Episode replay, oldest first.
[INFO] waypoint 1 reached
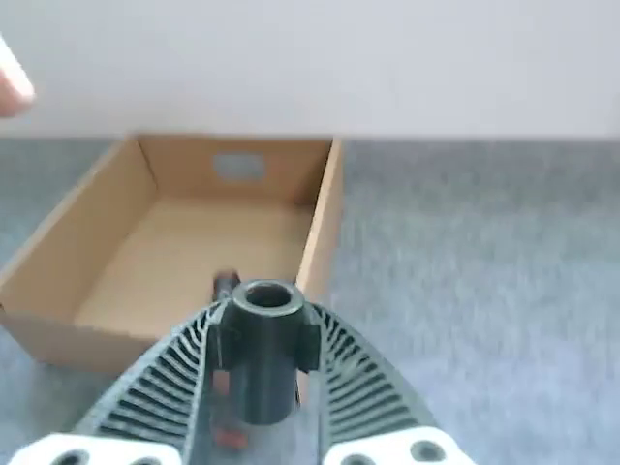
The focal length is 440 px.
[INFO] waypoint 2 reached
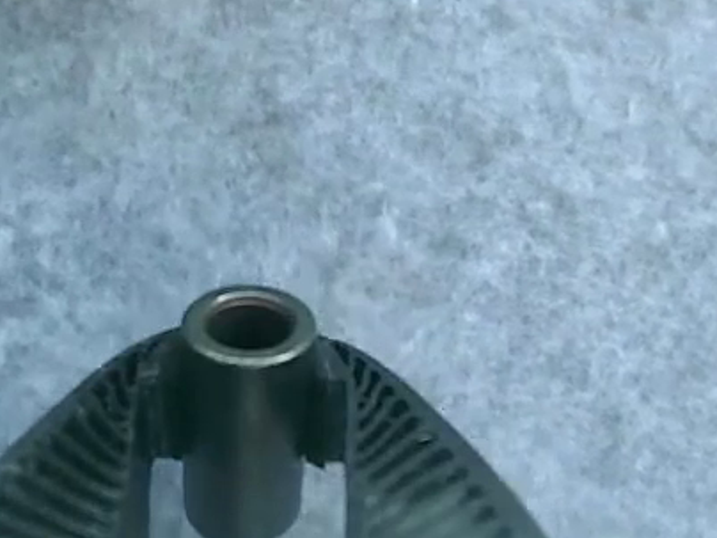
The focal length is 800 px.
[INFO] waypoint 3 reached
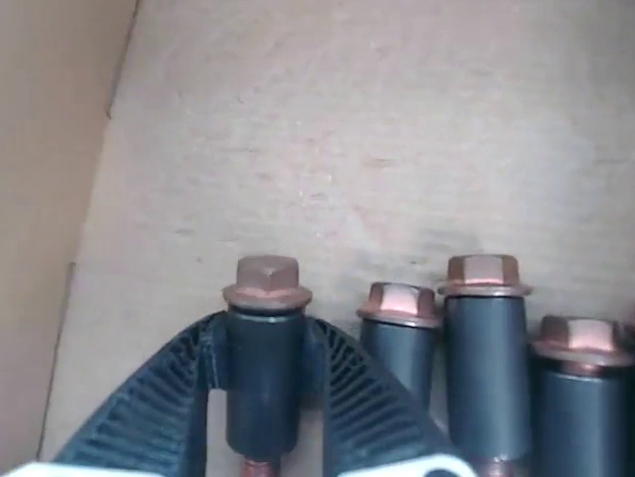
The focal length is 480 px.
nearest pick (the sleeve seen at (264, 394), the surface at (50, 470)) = the surface at (50, 470)
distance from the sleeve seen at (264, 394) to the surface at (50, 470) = 50mm
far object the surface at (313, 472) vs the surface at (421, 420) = the surface at (313, 472)
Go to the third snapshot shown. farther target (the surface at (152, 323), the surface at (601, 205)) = the surface at (152, 323)
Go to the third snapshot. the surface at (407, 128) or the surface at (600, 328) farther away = the surface at (407, 128)
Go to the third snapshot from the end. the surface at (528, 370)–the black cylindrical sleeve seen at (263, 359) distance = 216mm
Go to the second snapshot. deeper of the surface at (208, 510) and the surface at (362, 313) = the surface at (362, 313)
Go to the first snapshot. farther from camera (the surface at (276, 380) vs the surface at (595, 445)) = the surface at (595, 445)
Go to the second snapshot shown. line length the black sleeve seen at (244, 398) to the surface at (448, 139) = 66mm
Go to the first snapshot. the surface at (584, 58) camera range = 366mm
